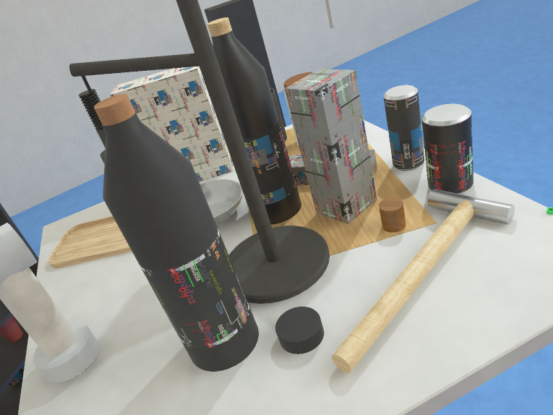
d(point (264, 139), the box at (181, 117)) (centimeters): 27
measured depth of point (173, 184) (centimeters): 40
range the tray at (89, 243) to the can at (448, 147) (centimeters): 64
the tray at (89, 243) vs the can at (448, 147) nearer camera: can
estimated depth of the box at (181, 117) (centimeters): 87
